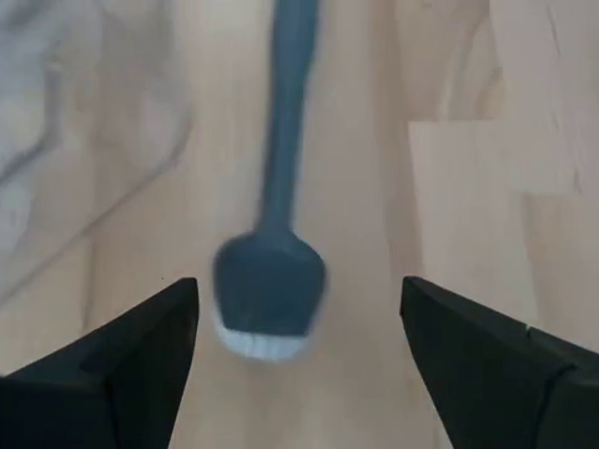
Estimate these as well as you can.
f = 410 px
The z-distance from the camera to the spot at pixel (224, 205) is 0.171 m.
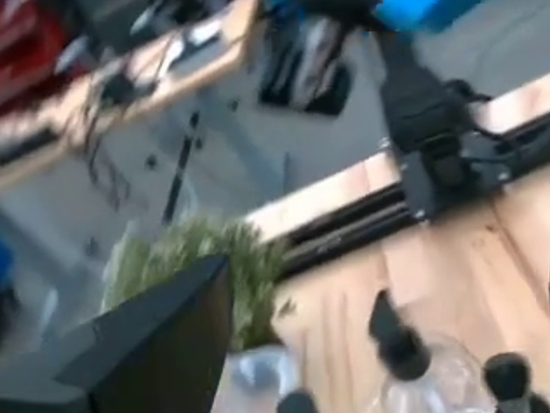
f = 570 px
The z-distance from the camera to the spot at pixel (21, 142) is 2.234 m.
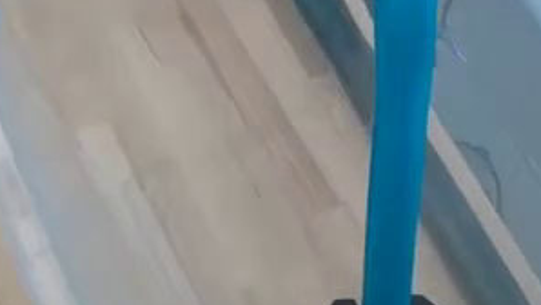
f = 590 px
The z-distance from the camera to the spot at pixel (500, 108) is 0.254 m.
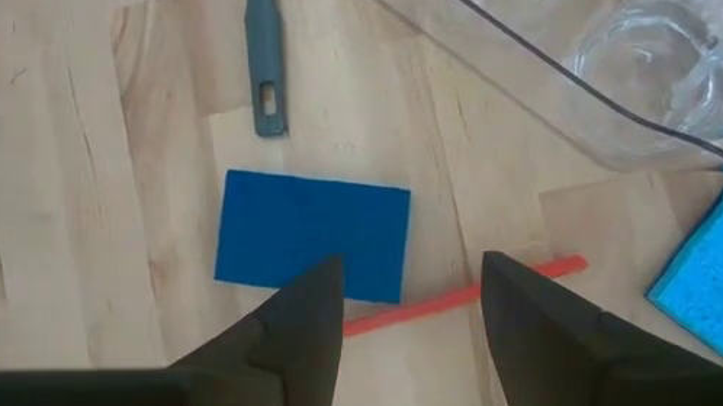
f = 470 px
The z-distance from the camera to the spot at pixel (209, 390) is 0.036 m.
